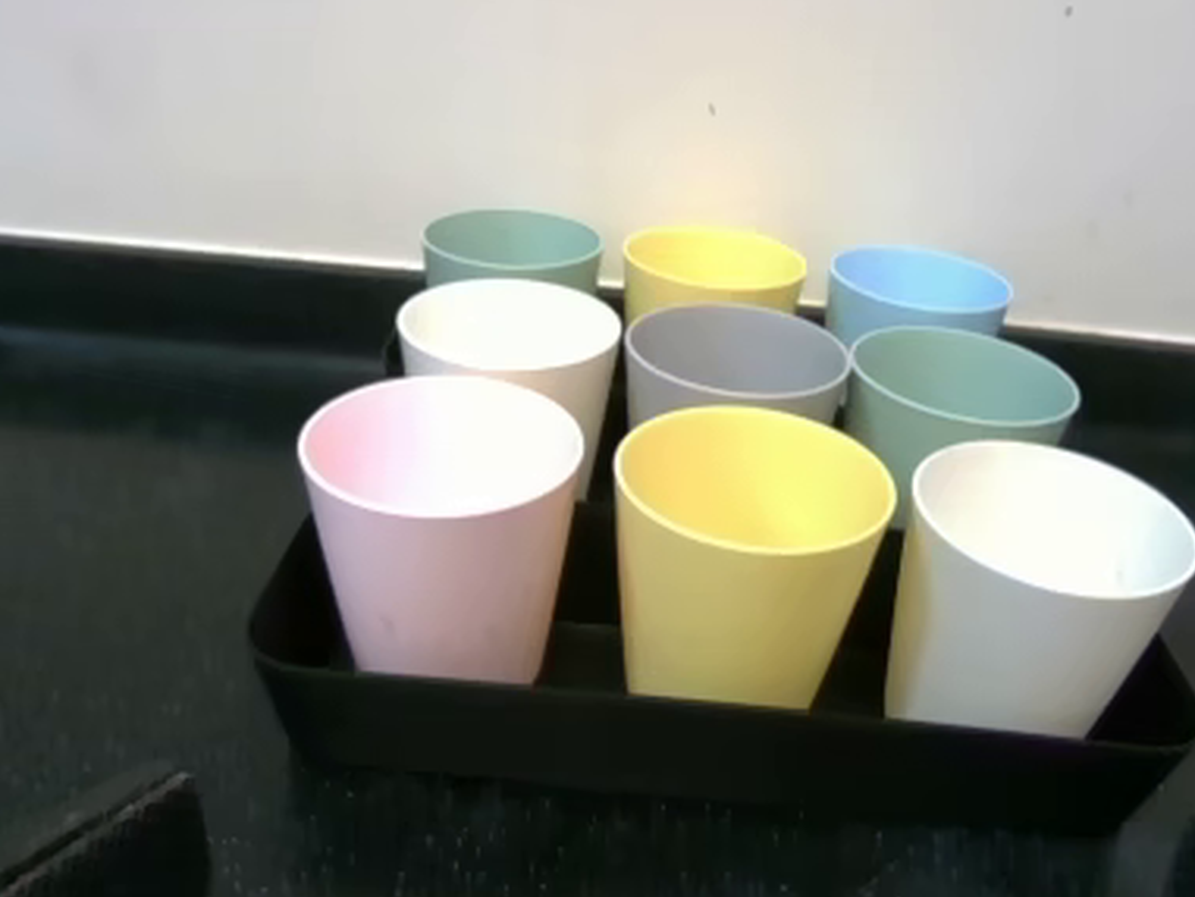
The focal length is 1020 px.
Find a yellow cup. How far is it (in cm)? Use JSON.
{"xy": [751, 487], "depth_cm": 31.6}
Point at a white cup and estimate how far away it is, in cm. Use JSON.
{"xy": [986, 606], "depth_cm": 25.7}
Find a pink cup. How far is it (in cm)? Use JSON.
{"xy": [443, 456], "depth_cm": 31.5}
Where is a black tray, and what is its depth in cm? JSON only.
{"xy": [569, 735], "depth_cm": 27.6}
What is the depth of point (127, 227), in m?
0.51
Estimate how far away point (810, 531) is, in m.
0.31
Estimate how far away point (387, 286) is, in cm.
50.1
